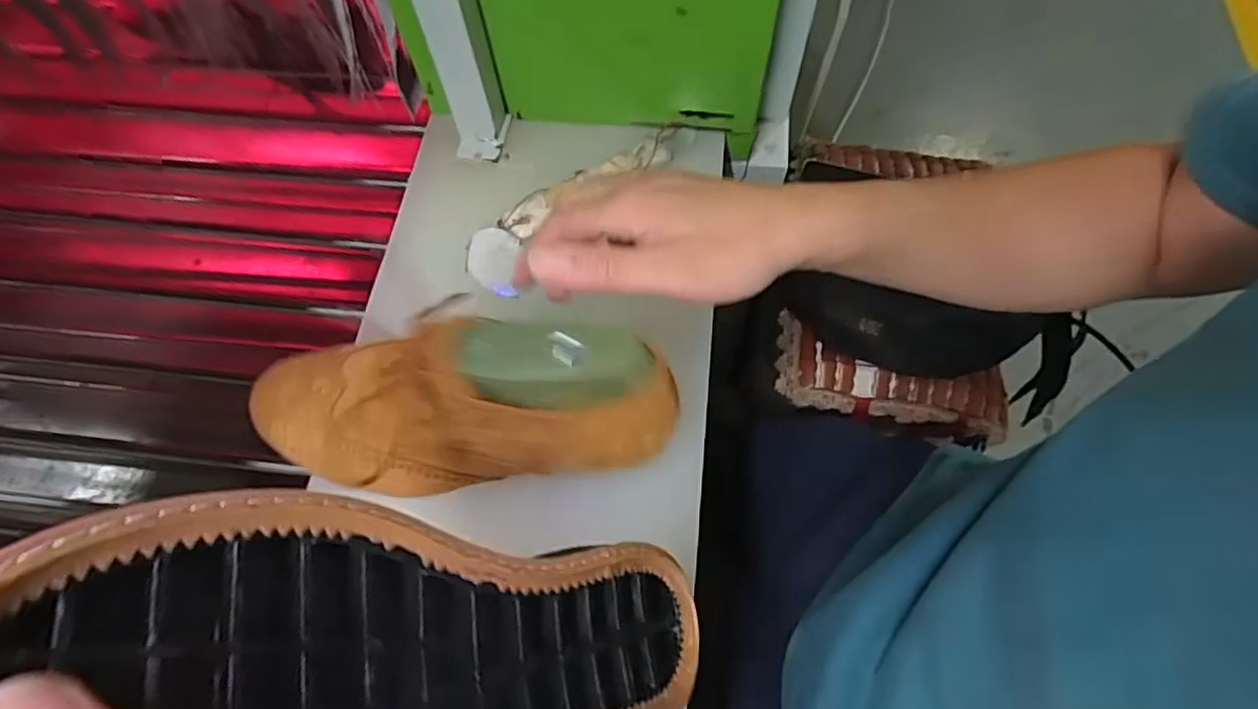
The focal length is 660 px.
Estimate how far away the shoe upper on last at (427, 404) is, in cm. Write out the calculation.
Edge pixels: (258, 433), (673, 374)
True span: about 22.5 cm
Span in the image = sqrt((673 - 258)^2 + (433 - 374)^2) = 419 px
Depth = focal length * true span / span in the image = 660 * 22.5 / 419 = 35.4 cm
